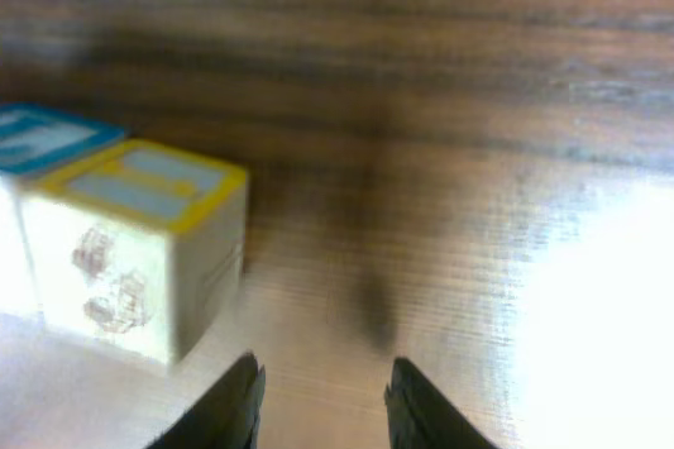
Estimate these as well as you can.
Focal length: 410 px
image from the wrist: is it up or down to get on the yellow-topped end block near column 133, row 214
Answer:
The gripper should go up.
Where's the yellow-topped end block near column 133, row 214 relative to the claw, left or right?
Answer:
The answer is left.
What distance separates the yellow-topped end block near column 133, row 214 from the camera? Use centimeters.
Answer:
6.9 cm or so.
